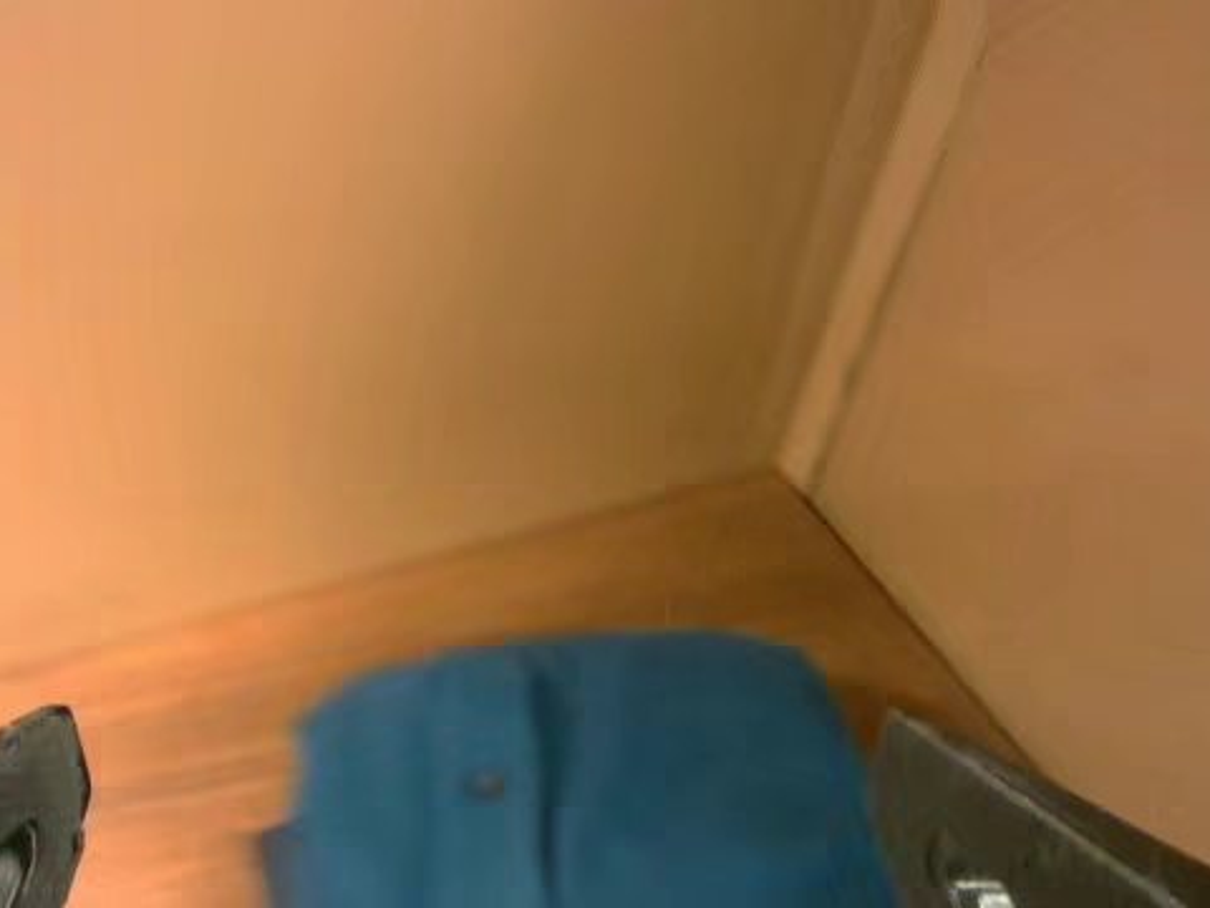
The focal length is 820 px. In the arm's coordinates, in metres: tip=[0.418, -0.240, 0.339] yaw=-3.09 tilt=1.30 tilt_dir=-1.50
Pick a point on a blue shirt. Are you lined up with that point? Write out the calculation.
Blue shirt: at (608, 770)
Spot straight below the gripper: below the image
Gap right in the image ≈ 0.040 m
Gap up in the image ≈ 0.175 m
Image right, in the arm's axes = (cos(yaw), sin(yaw)) = (cos(-3.09), sin(-3.09)) = (-0.999, -0.052)
Image up, in the arm's axes = (-sin(yaw), cos(yaw)) = (0.052, -0.999)
Move = gap right × image right + gap up × image up = 0.040 × (-0.999, -0.052) + 0.175 × (0.052, -0.999) = (-0.031, -0.177) m
New position = tip + move = (0.418, -0.240) + (-0.031, -0.177) = (0.387, -0.417) m
Length of the move = √((-0.031)² + (-0.177)²) = 0.180 m
Lined up (within 0.02 m)? 0.180 ≥ 0.02, so no
